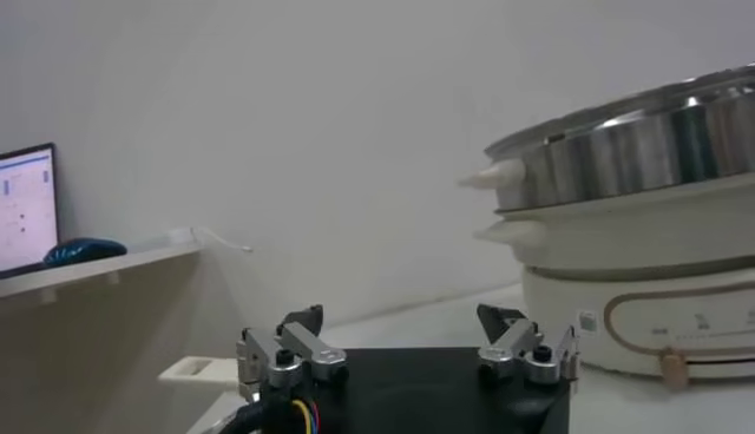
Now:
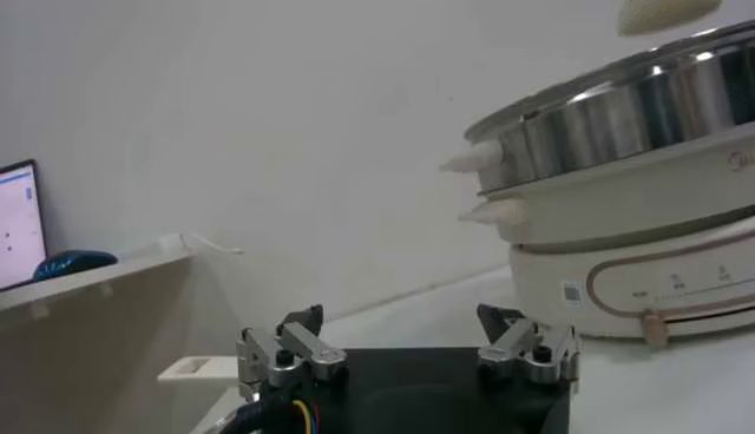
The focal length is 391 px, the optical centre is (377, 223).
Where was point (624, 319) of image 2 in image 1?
[642, 355]
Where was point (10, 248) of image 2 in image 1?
[23, 229]
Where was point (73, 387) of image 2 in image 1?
[74, 372]
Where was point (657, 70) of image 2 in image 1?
[693, 101]
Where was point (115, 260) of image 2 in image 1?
[124, 250]
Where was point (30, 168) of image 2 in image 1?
[48, 151]
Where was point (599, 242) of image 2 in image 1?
[620, 273]
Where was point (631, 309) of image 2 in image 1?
[650, 346]
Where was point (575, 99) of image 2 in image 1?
[604, 125]
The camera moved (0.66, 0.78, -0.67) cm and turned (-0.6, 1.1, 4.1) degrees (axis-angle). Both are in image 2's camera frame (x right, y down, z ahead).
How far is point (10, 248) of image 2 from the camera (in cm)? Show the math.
Same point in image 1: (23, 229)
Lens distortion: small
With the camera's turn undone = (23, 229) rotated by (0.6, -1.1, -4.1) degrees = (10, 251)
Parallax in y = 251 - 248 = 3 px, too small to triangulate
Estimated depth ≈ 81.0 cm
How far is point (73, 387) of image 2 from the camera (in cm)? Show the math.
Same point in image 1: (74, 372)
Lens distortion: small
With the camera's turn undone = (74, 372) rotated by (0.6, -1.1, -4.1) degrees = (75, 391)
Parallax in y = 391 - 387 = 4 px, too small to triangulate
Estimated depth ≈ 81.8 cm
